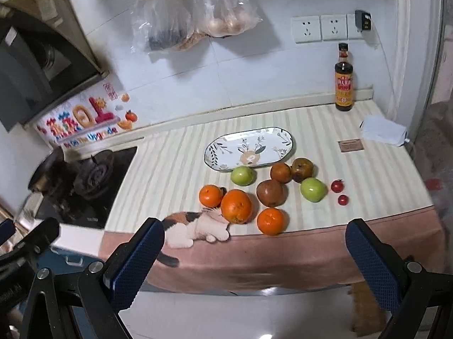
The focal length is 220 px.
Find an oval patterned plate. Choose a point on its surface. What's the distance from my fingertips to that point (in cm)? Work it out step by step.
Where the fingertips would meet: at (255, 217), depth ≈ 12.9 cm
Oval patterned plate: at (284, 143), depth ≈ 66.3 cm
Forward = object depth − fingertip depth = 66.3 − 12.9 = 53.4 cm
Right of the fingertips ≈ 9.4 cm
Down from the fingertips ≈ -7.9 cm
Distance = √(forward² + right² + down²) = √(53.4² + 9.4² + (-7.9)²) = 54.8 cm
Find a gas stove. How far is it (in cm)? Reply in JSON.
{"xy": [91, 185], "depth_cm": 71.8}
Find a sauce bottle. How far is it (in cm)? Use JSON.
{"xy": [344, 82], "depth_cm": 64.6}
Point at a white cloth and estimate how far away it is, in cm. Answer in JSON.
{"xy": [383, 130], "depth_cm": 60.1}
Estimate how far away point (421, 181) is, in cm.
46.7
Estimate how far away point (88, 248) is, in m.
0.542
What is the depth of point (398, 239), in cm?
39.2
